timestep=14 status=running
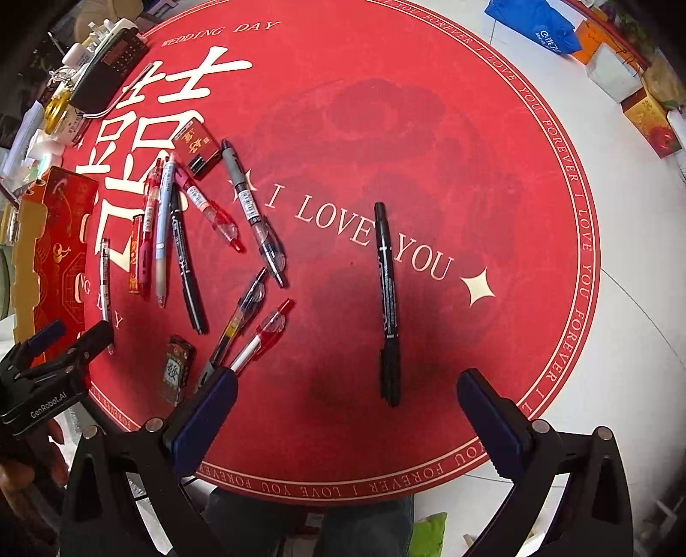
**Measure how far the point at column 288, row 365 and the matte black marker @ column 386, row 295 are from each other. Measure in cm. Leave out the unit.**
9

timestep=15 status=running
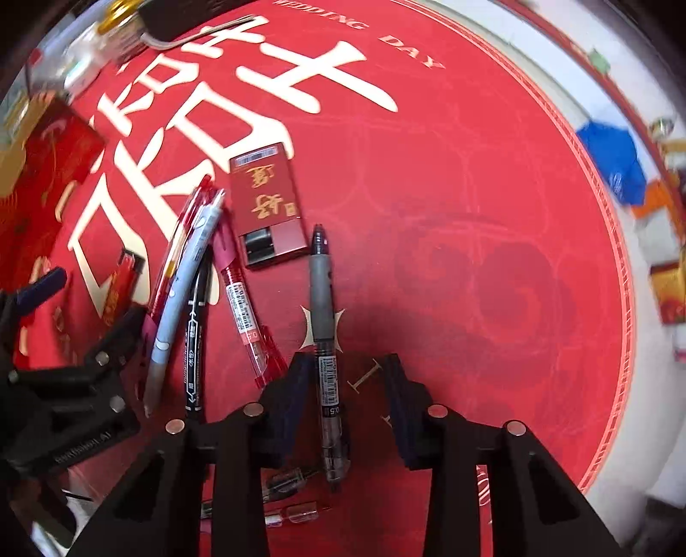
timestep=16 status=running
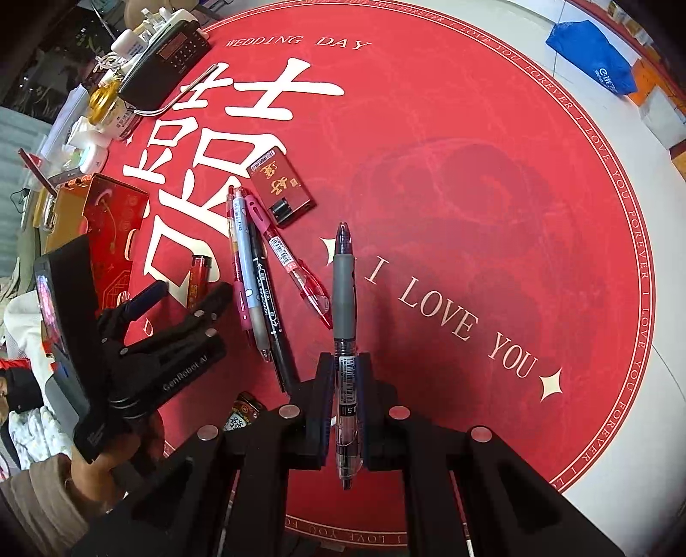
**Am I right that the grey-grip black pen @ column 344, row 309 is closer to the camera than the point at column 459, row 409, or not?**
Yes.

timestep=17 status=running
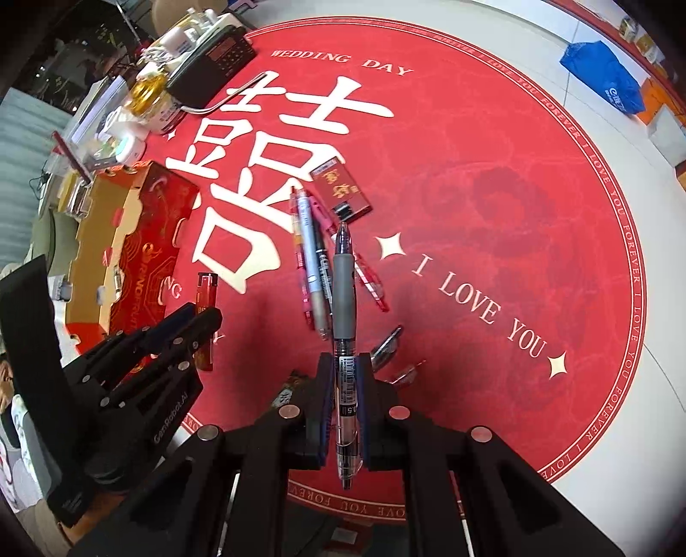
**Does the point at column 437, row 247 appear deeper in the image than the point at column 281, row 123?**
No.

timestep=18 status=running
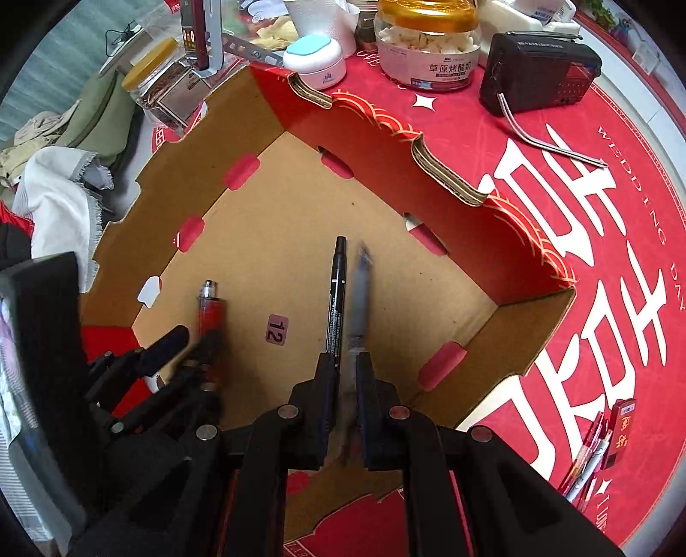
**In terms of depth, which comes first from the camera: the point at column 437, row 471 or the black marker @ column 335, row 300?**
point at column 437, row 471

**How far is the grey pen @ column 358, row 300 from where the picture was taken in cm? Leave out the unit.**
18

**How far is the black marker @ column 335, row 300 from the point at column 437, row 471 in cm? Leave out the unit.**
14

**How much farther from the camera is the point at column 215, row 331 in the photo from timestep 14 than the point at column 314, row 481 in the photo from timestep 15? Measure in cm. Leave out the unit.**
7

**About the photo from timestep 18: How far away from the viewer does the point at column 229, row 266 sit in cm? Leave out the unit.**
21

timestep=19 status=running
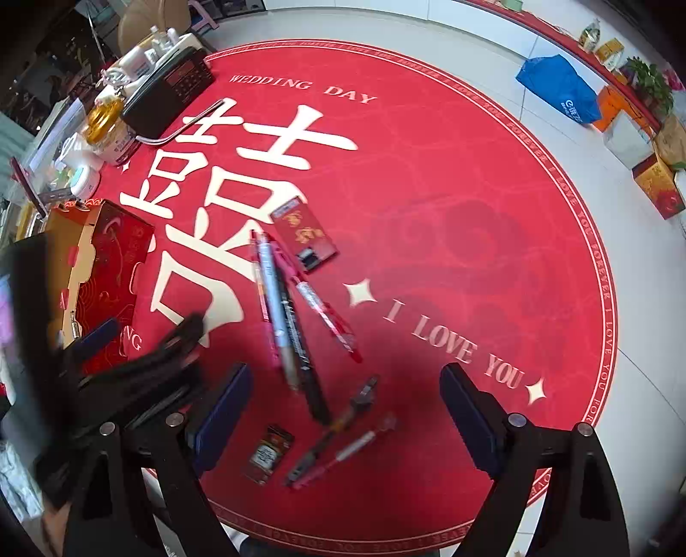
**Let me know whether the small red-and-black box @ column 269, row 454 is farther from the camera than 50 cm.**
No.

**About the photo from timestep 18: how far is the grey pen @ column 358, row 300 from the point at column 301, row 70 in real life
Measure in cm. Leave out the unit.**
22

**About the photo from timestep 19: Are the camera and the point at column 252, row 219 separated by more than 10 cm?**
Yes.

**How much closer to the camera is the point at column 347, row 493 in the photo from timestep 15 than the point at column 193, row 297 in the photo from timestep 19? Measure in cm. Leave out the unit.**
12

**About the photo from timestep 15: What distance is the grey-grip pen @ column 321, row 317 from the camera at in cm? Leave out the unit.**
12

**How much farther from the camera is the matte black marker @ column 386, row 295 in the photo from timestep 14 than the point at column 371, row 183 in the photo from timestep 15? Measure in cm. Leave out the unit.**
3

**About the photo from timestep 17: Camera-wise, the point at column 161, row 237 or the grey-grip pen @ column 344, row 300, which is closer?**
grey-grip pen @ column 344, row 300

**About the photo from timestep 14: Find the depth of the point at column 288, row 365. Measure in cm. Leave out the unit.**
19

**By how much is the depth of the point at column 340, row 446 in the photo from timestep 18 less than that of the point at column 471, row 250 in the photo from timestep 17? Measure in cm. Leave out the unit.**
4

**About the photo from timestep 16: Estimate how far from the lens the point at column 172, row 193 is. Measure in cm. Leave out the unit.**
24

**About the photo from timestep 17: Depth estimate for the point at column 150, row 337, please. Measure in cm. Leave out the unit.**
14

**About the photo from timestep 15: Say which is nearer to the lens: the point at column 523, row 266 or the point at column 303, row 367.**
point at column 303, row 367

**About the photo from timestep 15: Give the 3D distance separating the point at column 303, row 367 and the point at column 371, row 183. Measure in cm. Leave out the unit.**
10

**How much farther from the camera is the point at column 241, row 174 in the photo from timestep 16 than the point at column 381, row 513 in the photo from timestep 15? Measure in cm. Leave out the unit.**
9

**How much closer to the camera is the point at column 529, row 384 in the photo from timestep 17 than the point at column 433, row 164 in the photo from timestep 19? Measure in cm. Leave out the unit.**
5

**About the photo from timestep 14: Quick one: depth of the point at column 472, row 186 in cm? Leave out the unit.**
17

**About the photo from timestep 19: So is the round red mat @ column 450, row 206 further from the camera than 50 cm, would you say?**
No.

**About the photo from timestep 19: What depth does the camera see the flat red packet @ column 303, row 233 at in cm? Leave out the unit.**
22

